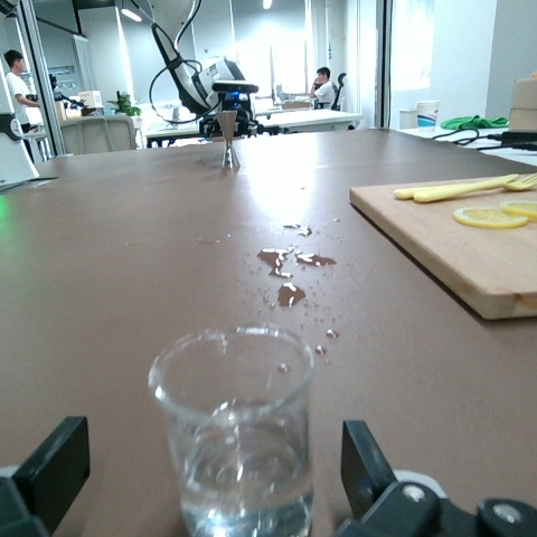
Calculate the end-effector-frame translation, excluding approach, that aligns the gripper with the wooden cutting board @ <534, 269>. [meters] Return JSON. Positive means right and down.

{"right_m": 0.195, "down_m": -0.047}

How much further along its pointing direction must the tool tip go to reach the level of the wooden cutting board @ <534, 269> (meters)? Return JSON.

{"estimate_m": 0.115}

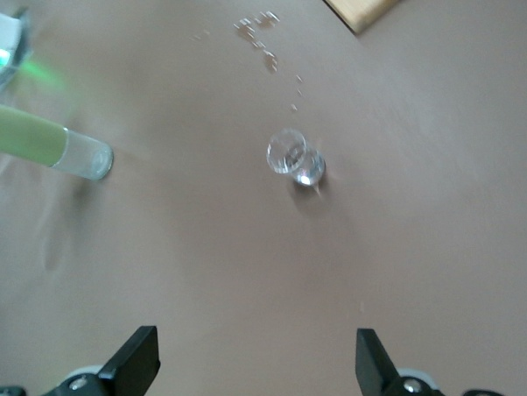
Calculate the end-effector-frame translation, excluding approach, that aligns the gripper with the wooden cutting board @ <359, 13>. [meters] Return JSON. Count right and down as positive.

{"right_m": 0.106, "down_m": -0.268}

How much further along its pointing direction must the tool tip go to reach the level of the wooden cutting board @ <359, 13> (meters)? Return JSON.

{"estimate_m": 0.272}

